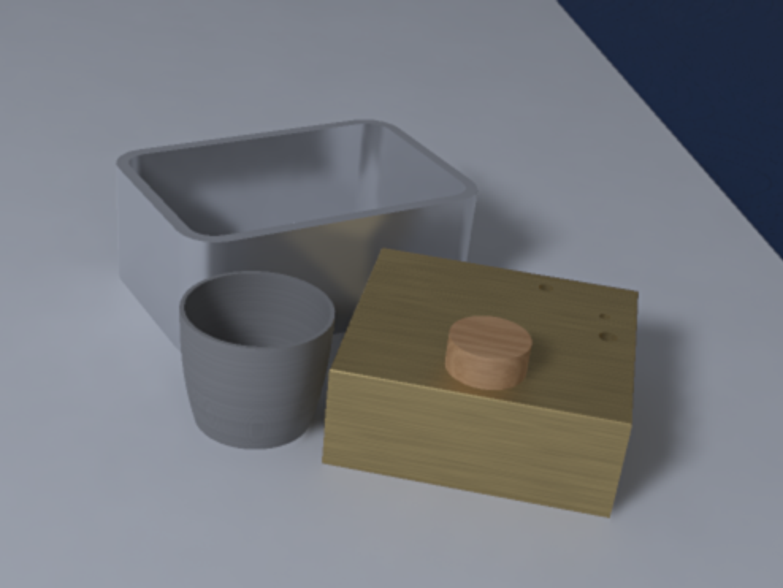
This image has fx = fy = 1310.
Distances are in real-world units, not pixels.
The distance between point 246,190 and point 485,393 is 21 cm.
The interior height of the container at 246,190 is 5 cm.
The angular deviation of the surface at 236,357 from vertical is 1 degree.
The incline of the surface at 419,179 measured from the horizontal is 90 degrees.
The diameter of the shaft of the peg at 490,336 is 3 cm.
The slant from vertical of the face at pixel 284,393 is 6 degrees.
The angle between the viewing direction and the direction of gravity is 61 degrees.
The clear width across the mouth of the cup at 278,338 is 6 cm.
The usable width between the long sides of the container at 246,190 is 9 cm.
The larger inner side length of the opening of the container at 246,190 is 14 cm.
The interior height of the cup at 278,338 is 5 cm.
